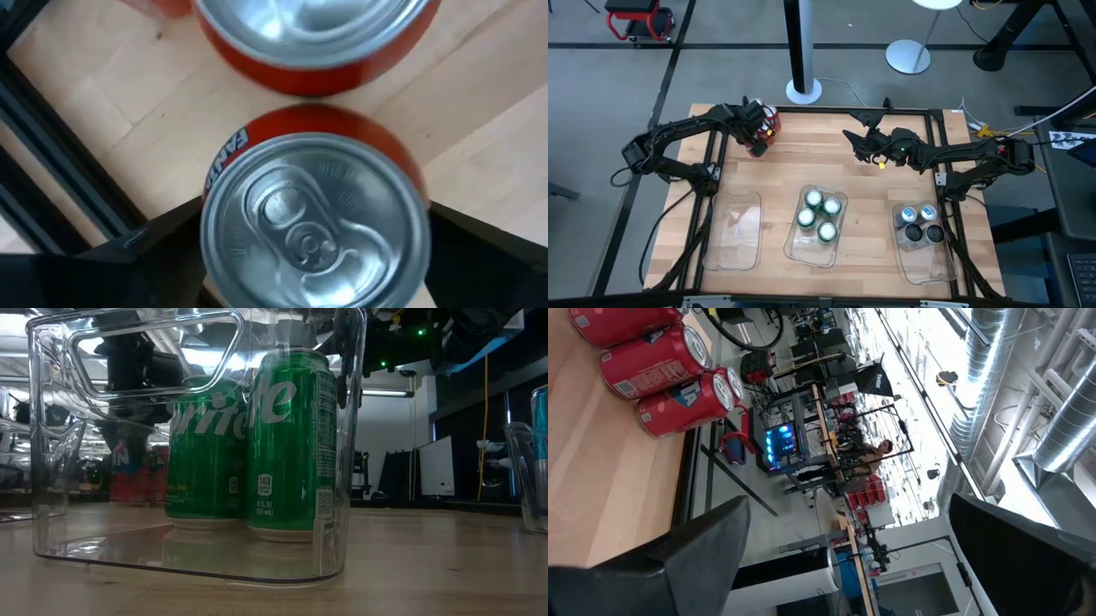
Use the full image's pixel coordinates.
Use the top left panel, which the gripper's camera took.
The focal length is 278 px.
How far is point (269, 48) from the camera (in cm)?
6.3
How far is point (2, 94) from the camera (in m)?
0.184
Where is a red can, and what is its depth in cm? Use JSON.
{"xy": [317, 223], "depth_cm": 7.3}
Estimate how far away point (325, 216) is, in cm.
7.3
